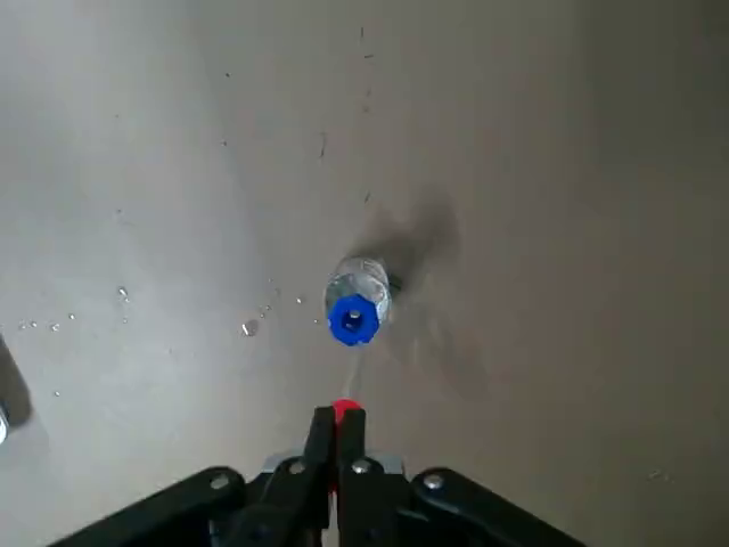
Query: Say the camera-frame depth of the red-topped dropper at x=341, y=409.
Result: 14.5 centimetres.
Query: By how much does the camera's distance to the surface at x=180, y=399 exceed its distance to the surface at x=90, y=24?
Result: 7.3 centimetres.
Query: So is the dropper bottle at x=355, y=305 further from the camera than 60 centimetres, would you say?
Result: Nope.
